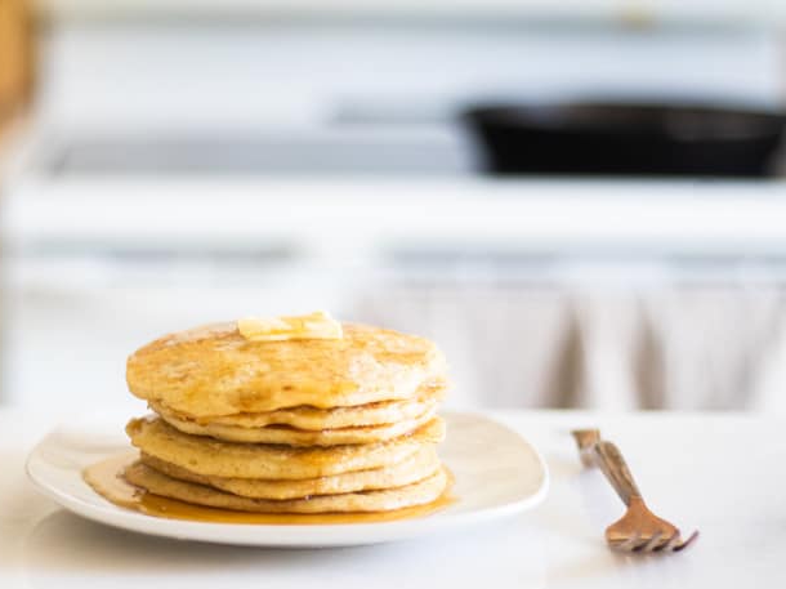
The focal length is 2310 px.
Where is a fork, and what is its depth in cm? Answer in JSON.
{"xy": [637, 512], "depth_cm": 91.5}
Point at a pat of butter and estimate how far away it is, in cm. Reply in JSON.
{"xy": [290, 328], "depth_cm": 91.7}
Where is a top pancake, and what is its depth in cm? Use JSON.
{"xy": [280, 371], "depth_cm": 87.6}
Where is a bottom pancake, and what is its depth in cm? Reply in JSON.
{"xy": [289, 504], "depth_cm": 88.3}
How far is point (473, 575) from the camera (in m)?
0.861
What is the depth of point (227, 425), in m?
0.880
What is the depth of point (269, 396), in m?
0.863
